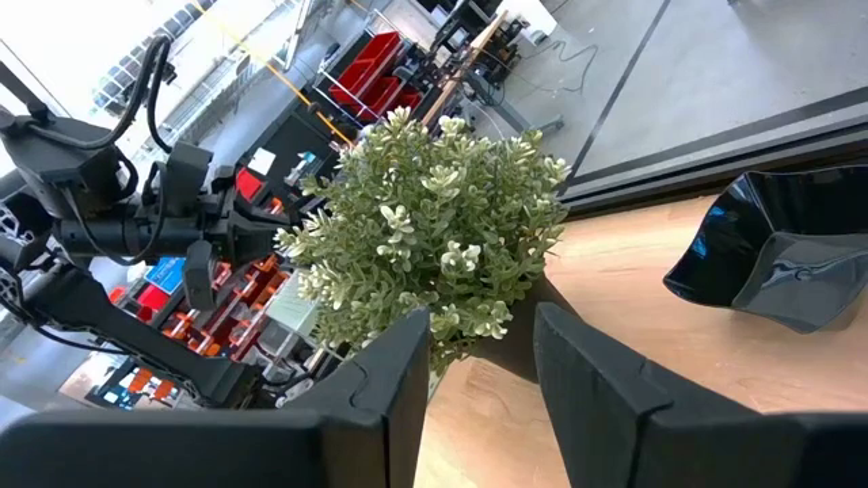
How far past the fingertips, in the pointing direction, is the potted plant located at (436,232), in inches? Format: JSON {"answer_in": 5.4}
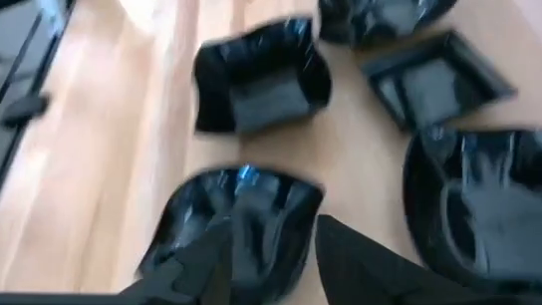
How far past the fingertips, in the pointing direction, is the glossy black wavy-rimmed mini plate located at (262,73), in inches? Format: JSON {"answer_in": 5.4}
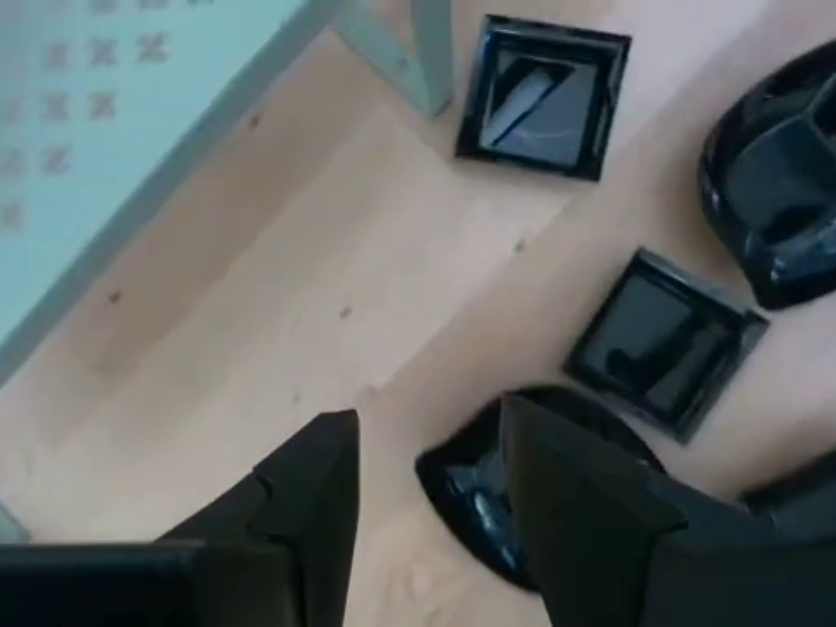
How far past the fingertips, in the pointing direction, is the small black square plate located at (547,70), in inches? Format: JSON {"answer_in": 6.4}
